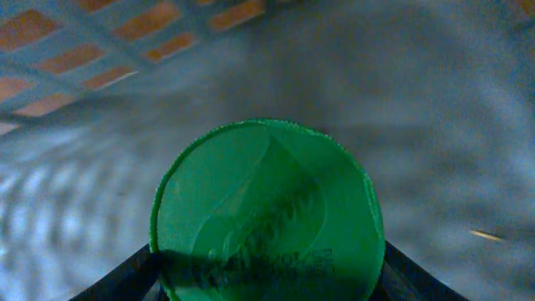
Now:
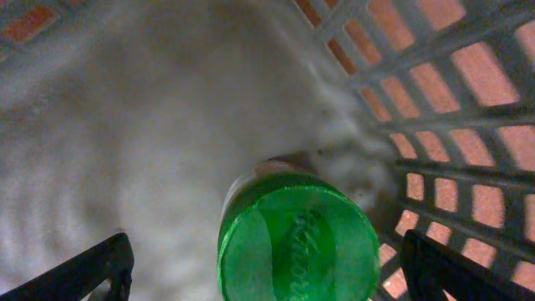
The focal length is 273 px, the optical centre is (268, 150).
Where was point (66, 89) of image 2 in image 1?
[229, 87]
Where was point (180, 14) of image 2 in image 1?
[373, 35]
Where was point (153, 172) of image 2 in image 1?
hidden
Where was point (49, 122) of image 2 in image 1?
[202, 117]
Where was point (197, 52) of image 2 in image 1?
[380, 80]
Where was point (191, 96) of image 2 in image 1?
[358, 127]
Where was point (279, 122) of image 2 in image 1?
[451, 182]
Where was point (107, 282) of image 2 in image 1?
on the gripper
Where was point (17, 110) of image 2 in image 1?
[175, 97]
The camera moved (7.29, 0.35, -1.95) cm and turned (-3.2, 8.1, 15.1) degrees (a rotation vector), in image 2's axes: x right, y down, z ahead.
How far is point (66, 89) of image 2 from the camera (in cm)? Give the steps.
Same point in image 1: (229, 87)
Lens distortion: small
Corrected for the turn = (229, 87) rotated by (3.2, -8.1, -15.1) degrees = (170, 87)
Parallax in x = 170 - 66 = 104 px
Pixels from centre = 170 - 268 = -98 px
Depth = (focal length * move right - pixels from centre * move ahead) / parallax = (273 * 7.29 - (-98) * (-1.95)) / 104 = (1990.17 - 191.1) / 104 = 1799.07 / 104 = 17.3 cm
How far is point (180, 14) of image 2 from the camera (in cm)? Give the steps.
Same point in image 1: (373, 35)
Lens distortion: small
Corrected for the turn = (373, 35) rotated by (3.2, -8.1, -15.1) degrees = (299, 3)
Parallax in x = 299 - 180 = 119 px
Pixels from centre = 299 - 268 = 31 px
Depth = (focal length * move right - pixels from centre * move ahead) / parallax = (273 * 7.29 - 31 * (-1.95)) / 119 = (1990.17 - (-60.45)) / 119 = 2050.62 / 119 = 17.2 cm
